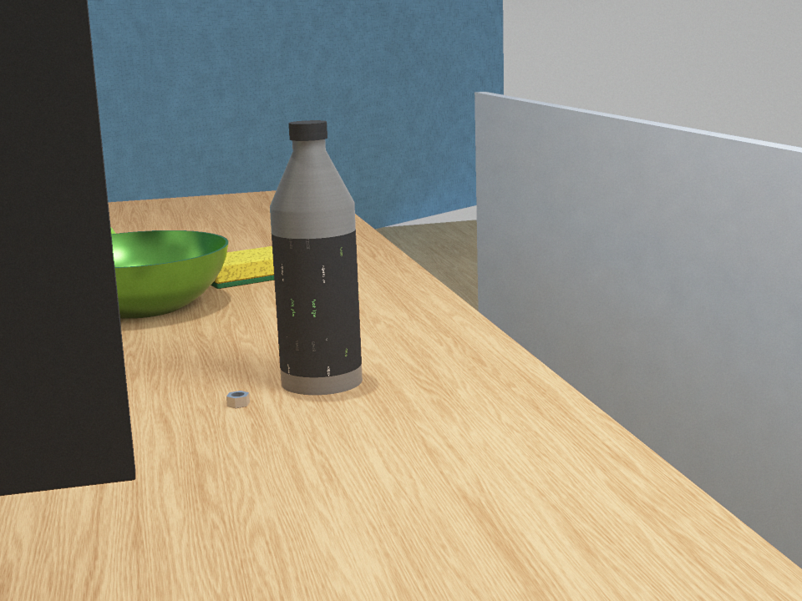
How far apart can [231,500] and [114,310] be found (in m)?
0.220

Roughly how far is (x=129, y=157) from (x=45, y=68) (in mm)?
4186

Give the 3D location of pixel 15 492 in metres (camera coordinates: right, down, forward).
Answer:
(-0.183, 0.091, 0.515)

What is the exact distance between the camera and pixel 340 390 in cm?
87.7

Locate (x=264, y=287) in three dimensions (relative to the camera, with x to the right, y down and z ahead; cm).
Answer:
(-15.5, -1.5, 123.4)

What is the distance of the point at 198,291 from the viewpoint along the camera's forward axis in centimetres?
112.2

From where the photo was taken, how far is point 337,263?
852 mm

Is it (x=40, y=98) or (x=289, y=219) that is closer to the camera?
(x=40, y=98)

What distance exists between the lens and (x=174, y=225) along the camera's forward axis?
5.361 ft

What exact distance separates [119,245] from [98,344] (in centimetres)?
74.7

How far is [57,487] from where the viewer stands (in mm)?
519

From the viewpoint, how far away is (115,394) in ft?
1.687

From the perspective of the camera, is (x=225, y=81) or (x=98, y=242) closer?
(x=98, y=242)

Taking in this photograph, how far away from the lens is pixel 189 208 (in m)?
1.786

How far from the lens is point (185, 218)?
5.558 feet

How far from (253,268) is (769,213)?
565 mm

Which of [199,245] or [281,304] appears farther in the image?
[199,245]

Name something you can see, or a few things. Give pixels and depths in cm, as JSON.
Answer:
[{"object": "nut", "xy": [237, 399], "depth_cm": 84.8}]
